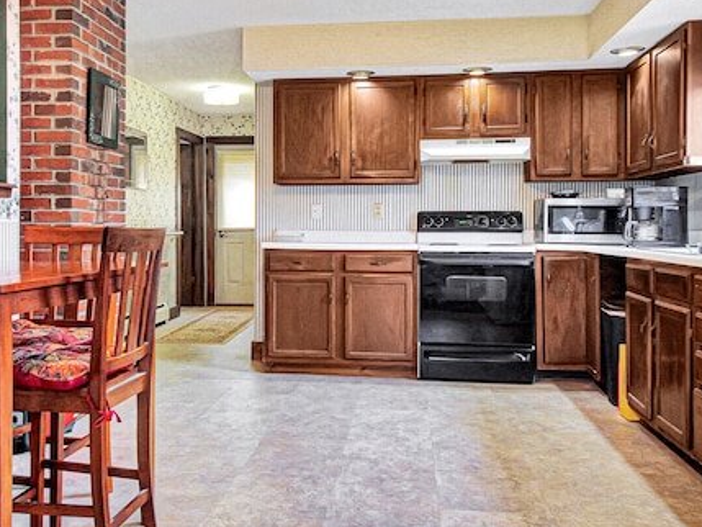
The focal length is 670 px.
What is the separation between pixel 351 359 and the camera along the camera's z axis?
4.50 meters

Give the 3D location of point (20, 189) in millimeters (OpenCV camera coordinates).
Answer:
(-1665, -375, 3248)

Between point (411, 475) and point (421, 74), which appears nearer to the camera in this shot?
point (411, 475)

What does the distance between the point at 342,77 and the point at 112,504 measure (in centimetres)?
327

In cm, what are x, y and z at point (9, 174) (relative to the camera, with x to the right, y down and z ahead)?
(-167, -43, 313)

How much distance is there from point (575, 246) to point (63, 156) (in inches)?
125

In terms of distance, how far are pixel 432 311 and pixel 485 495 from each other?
6.34ft

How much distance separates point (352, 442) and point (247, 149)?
5520 millimetres

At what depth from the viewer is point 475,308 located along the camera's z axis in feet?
14.3

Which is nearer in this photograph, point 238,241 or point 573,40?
point 573,40

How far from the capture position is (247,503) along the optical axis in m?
2.38

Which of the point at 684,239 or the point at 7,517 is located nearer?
the point at 7,517

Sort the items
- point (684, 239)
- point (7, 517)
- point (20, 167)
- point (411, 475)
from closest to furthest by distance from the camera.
point (7, 517) → point (411, 475) → point (20, 167) → point (684, 239)

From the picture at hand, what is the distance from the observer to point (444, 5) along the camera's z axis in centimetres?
403

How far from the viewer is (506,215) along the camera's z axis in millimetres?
4850

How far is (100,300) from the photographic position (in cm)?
163

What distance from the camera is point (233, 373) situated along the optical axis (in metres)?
4.45

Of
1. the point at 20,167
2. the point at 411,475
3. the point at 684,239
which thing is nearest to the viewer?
the point at 411,475

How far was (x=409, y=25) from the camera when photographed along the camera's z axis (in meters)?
4.37

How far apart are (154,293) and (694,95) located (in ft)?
9.84

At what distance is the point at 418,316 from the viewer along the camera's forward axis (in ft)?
14.5

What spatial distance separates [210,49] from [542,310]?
10.1ft

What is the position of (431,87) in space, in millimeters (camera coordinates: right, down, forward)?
(557, -1233, 4636)
